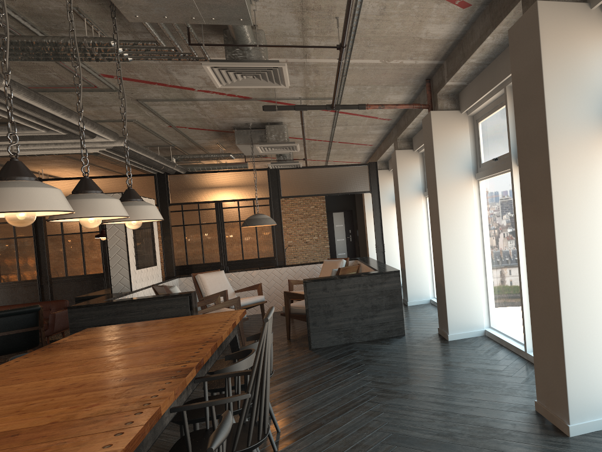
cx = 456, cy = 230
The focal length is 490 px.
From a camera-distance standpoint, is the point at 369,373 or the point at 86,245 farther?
the point at 86,245

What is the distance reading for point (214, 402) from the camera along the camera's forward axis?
6.71ft

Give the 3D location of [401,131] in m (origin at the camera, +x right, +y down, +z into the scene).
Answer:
(-0.90, -1.62, 7.98)

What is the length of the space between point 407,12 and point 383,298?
11.1 ft

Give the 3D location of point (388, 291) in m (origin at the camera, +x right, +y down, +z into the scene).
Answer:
(-0.84, 0.75, 6.10)

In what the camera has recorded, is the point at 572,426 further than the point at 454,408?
No

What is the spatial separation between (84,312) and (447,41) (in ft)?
15.5

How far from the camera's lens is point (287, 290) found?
29.6 feet

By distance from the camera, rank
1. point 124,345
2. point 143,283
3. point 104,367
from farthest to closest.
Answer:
point 143,283 > point 124,345 > point 104,367

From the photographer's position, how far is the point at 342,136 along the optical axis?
8.94 m

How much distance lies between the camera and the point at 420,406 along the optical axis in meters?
3.72

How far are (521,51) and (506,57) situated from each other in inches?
47.6

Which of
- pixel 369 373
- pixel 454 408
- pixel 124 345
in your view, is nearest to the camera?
pixel 124 345

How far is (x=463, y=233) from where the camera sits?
575 cm

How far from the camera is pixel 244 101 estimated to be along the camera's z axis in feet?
20.2

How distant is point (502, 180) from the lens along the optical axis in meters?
5.17

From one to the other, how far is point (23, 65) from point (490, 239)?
4.75 metres

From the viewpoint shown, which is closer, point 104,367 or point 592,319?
point 104,367

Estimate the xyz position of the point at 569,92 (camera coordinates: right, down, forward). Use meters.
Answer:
(0.70, -0.85, 3.02)

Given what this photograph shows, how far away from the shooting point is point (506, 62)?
4379mm

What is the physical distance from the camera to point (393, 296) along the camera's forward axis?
241 inches

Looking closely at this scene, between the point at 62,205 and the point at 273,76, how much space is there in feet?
7.80

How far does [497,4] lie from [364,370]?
11.4ft
